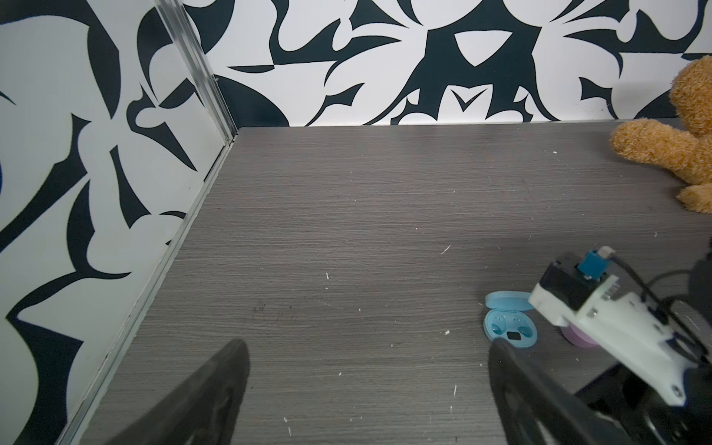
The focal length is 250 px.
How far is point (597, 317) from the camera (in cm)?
17.4
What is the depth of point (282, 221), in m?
0.432
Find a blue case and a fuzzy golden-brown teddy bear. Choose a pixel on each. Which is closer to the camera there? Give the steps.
Blue case: at (505, 323), depth: about 30.4 cm
Fuzzy golden-brown teddy bear: at (646, 141), depth: about 46.5 cm
Depths: 30.4 < 46.5
Closer to the camera: blue case
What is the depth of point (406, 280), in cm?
36.0
